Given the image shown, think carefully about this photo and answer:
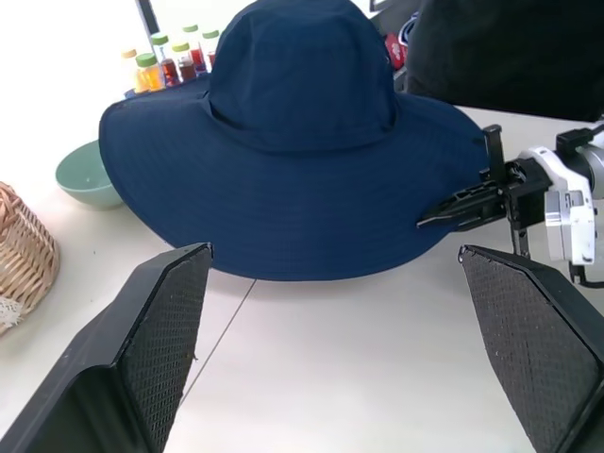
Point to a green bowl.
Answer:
[88, 176]

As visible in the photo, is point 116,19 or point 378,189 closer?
point 378,189

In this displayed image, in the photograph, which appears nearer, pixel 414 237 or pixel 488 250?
pixel 488 250

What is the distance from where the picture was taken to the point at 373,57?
32.0 centimetres

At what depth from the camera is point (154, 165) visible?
1.112 feet

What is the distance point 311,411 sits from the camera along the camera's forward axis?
11.64 inches

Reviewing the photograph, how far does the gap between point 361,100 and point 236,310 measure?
0.749 ft

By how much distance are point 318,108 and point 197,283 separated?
0.262 metres

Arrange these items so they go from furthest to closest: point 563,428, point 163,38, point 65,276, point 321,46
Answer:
point 163,38, point 65,276, point 321,46, point 563,428

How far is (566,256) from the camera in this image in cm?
24.7

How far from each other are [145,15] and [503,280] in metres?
1.027

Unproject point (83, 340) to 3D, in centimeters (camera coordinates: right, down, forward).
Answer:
(-3.6, 1.8, 6.0)

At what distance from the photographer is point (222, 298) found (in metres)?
0.368

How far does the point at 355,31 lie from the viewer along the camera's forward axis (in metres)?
0.308

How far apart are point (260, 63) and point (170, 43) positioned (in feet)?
1.466

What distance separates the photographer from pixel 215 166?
333 mm

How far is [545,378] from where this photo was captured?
0.066m

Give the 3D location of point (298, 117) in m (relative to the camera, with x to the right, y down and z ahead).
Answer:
(-0.003, -0.096, 0.323)
